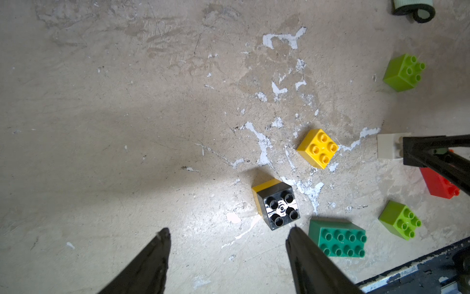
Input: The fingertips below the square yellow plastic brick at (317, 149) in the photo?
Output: Yes
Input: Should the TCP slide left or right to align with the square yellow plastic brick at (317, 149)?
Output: Right
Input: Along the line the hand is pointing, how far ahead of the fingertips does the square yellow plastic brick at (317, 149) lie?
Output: 102 mm
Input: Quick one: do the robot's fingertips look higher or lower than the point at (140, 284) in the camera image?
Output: Higher
